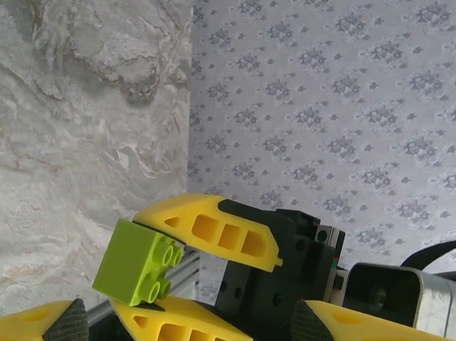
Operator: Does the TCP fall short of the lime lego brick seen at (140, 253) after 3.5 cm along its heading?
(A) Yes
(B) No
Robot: A
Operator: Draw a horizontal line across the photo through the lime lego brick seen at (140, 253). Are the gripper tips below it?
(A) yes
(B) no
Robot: A
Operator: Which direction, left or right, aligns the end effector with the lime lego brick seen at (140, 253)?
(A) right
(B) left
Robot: B
